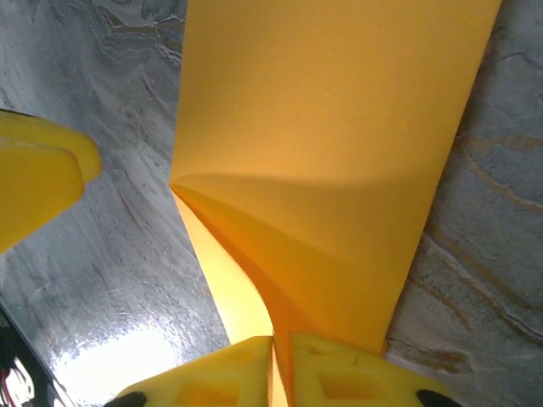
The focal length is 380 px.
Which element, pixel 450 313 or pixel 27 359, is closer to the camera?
pixel 450 313

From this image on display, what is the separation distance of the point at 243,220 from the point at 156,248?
0.059 metres

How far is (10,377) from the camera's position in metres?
0.354

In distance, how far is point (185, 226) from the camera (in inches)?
5.76

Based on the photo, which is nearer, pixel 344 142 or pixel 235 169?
pixel 344 142

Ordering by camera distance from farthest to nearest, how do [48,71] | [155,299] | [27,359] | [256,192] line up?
1. [27,359]
2. [48,71]
3. [155,299]
4. [256,192]

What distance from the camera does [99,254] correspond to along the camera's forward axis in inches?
8.04

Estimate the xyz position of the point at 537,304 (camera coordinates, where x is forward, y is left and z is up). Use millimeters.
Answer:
(75, -55, -21)

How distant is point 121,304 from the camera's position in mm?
197

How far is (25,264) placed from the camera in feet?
0.967

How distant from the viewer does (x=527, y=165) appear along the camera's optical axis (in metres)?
0.073

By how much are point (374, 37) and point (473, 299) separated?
0.064 meters

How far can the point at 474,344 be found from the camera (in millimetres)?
84

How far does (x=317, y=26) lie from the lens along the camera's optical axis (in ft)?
0.318

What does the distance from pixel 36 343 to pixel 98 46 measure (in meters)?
0.264

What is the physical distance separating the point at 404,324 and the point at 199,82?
100 millimetres

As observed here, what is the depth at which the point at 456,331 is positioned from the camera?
0.086 meters

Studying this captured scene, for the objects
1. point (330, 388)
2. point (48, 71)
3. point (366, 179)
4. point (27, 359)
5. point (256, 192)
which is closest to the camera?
point (330, 388)

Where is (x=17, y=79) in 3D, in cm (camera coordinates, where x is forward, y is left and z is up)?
(24.1, 16.2, 7.9)

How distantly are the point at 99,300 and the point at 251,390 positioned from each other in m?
0.179

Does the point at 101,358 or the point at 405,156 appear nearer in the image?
the point at 405,156

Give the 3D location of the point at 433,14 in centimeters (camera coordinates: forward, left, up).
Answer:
(7.9, -3.4, 4.0)

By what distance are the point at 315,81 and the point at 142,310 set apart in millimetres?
141
